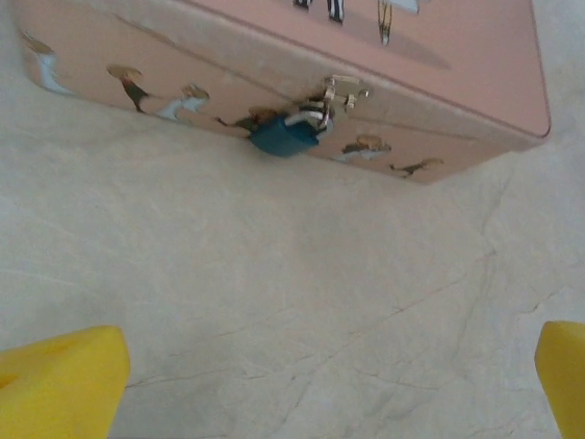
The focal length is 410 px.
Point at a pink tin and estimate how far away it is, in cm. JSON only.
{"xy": [206, 33], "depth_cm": 13.9}
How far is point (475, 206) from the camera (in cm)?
29.6
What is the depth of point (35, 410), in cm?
6.6
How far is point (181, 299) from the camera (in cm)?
18.3
